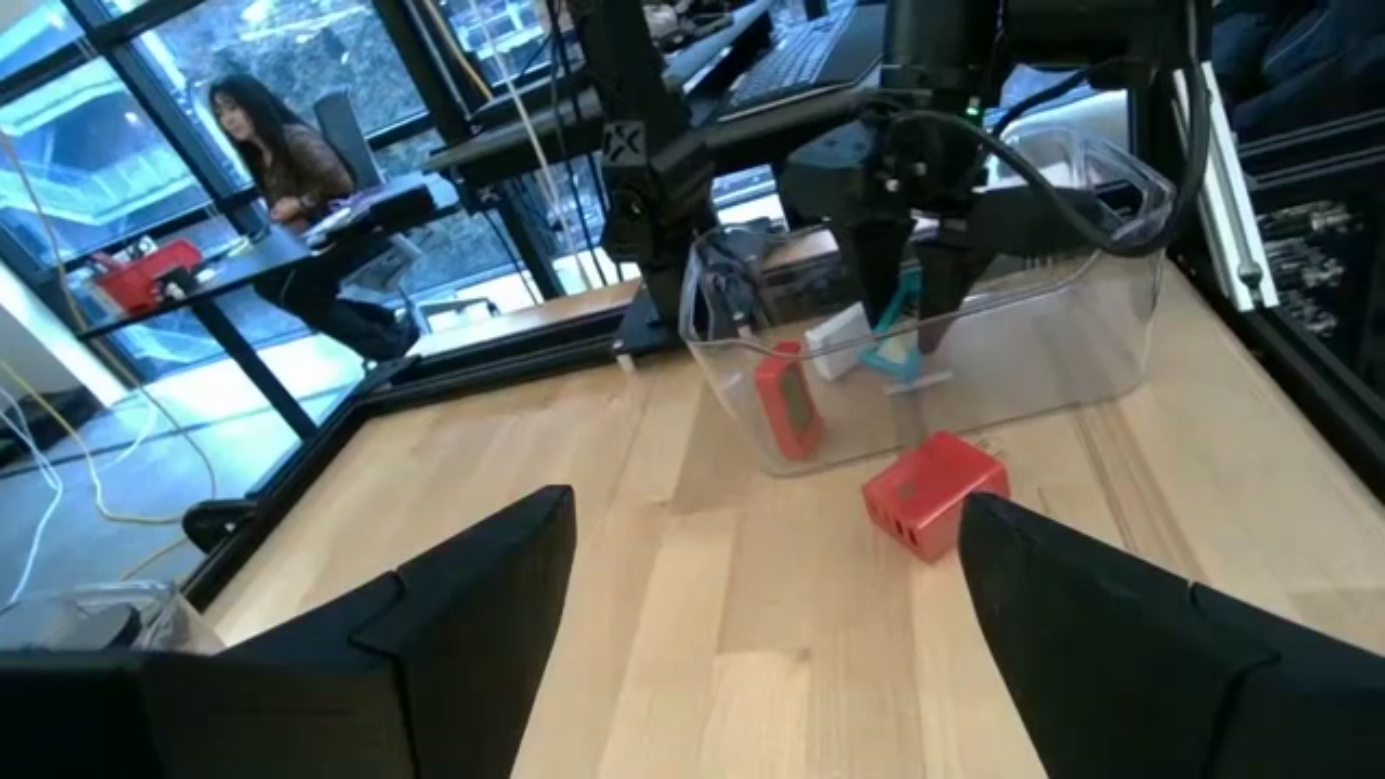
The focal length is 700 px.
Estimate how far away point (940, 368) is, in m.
0.381
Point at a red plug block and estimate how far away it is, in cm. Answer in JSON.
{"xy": [916, 494], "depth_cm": 34.2}
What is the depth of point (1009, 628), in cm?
9.0
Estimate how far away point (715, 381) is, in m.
0.399
